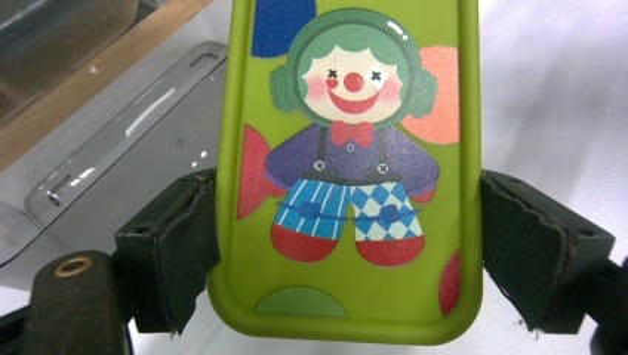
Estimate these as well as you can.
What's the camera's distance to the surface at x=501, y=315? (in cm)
17.0 centimeters
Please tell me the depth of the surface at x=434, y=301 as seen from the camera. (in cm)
8.1 centimeters
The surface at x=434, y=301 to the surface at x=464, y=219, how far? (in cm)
2.2 centimeters
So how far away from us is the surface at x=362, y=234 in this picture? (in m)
0.083 meters
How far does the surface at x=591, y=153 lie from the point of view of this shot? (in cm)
21.0 centimeters
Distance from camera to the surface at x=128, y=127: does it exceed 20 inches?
No
